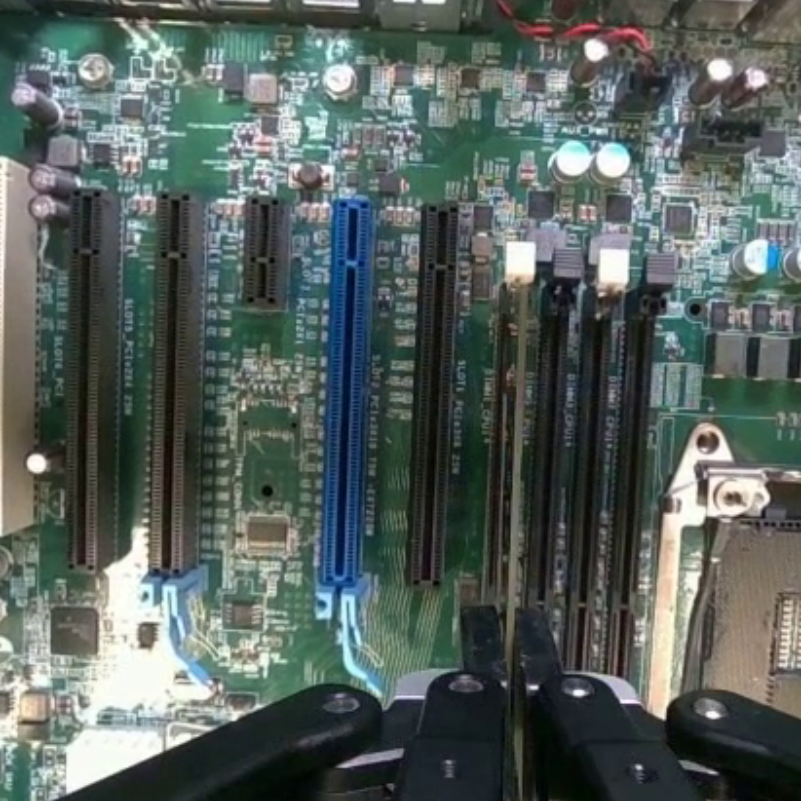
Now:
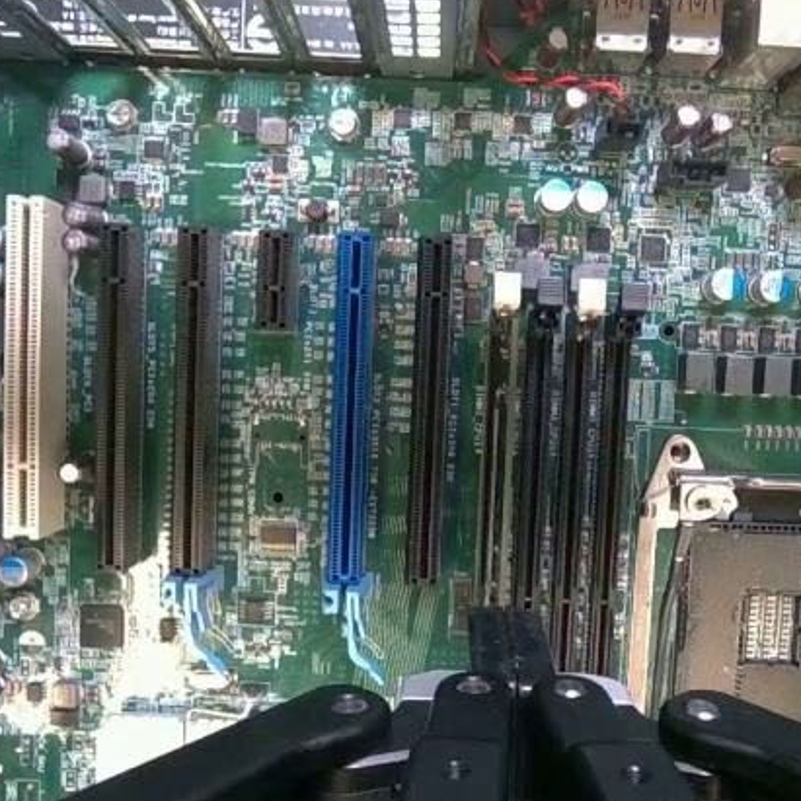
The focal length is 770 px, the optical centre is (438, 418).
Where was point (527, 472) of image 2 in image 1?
[539, 464]
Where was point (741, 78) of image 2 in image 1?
[777, 30]
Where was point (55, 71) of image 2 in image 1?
[24, 22]
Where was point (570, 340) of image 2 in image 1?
[587, 318]
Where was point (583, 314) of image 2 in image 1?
[603, 289]
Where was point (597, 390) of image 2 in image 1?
[616, 374]
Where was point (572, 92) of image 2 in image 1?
[591, 44]
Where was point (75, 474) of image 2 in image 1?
[43, 465]
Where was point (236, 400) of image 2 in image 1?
[222, 384]
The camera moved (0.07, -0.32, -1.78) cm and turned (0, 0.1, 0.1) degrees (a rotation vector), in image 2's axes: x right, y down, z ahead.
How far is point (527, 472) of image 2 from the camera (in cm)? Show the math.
In image 1: (539, 464)
Lens distortion: small
Without the rotation = (539, 464) rotated by (0, -0.1, -0.1) degrees = (538, 464)
Shift in x = 538 - 527 = 11 px
Pixels from centre = 538 - 438 = 100 px
Depth = (focal length * move right - pixels from centre * move ahead) / shift = (770 * 0.07 - 100 * (-1.78)) / 11 = (53.9 - (-178)) / 11 = 231.9 / 11 = 21.1 cm
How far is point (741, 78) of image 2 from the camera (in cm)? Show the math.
In image 1: (777, 30)
Lens distortion: small
Without the rotation = (777, 30) rotated by (0, -0.1, -0.1) degrees = (775, 30)
Shift in y = 30 - 78 = -48 px
Pixels from centre = 30 - 418 = -388 px
Depth = (focal length * move down - pixels from centre * move ahead) / shift = (770 * (-0.32) - (-388) * (-1.78)) / (-48) = (-246.4 - 690.64) / (-48) = -937.04 / (-48) = 19.5 cm
